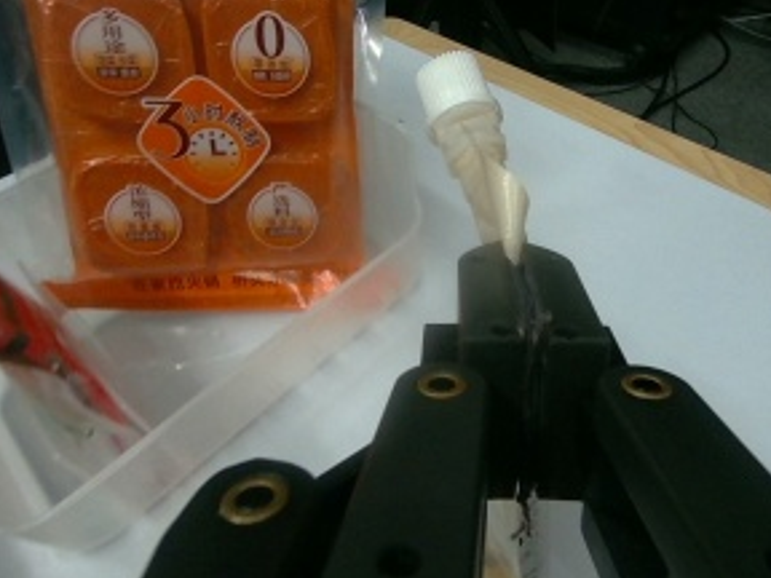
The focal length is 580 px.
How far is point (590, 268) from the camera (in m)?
0.334
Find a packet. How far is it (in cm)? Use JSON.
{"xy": [178, 57], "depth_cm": 26.6}
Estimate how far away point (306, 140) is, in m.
0.294
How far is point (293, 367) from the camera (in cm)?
28.3
